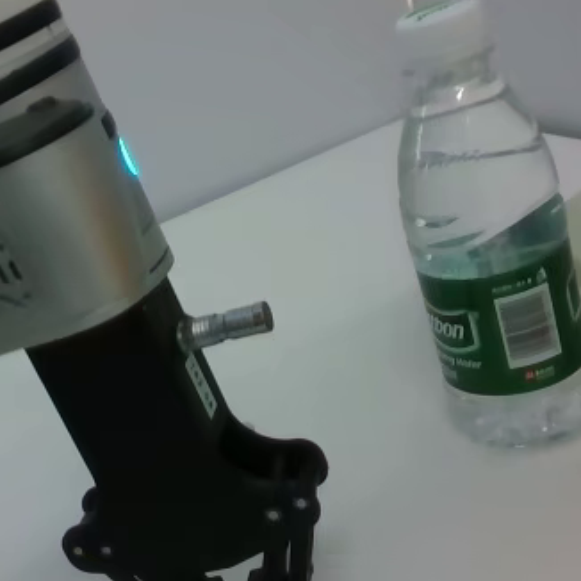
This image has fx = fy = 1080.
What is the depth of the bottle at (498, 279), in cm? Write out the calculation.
Real size ≈ 17.7 cm
Opposite edges: (435, 7), (537, 442)
Size in the image = √((537 − 435)² + (442 − 7)²) = 447 px
Depth = focal length × real size ÷ size in the image = 1080 × 17.7 ÷ 447 = 42.8 cm
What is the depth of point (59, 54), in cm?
27.5
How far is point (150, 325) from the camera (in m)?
0.292
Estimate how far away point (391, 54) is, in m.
0.910
